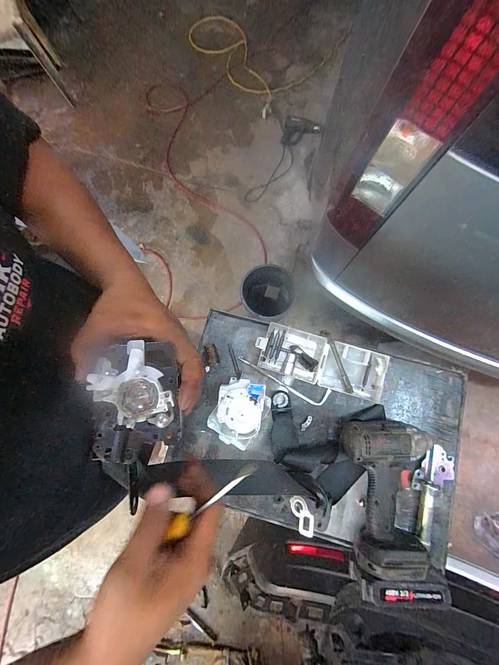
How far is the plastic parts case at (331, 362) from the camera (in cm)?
47.9
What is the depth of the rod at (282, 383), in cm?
48.2
